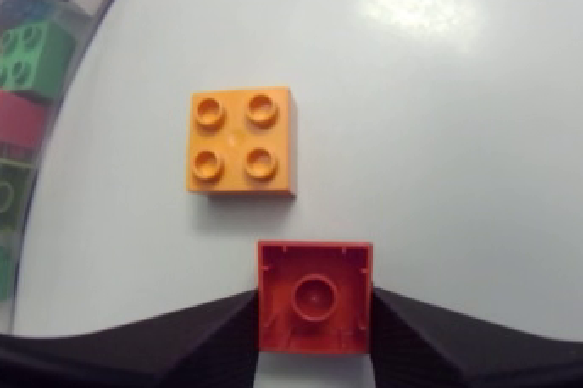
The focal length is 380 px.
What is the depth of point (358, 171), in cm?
12.7
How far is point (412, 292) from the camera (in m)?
0.122
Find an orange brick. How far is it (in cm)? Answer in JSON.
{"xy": [243, 141], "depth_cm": 11.1}
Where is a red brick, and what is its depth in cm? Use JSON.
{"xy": [314, 297], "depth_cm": 10.6}
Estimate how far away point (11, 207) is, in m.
0.122
